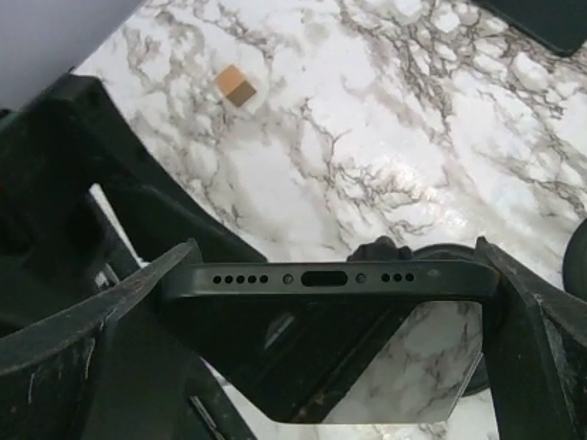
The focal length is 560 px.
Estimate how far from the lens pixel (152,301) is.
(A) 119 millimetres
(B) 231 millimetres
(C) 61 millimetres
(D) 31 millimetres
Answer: (A) 119 millimetres
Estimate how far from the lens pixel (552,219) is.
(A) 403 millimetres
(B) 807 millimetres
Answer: (A) 403 millimetres
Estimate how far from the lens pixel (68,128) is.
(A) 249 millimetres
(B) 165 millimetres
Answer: (A) 249 millimetres
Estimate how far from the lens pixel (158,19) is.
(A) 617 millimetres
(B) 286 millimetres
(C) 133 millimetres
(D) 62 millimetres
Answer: (A) 617 millimetres
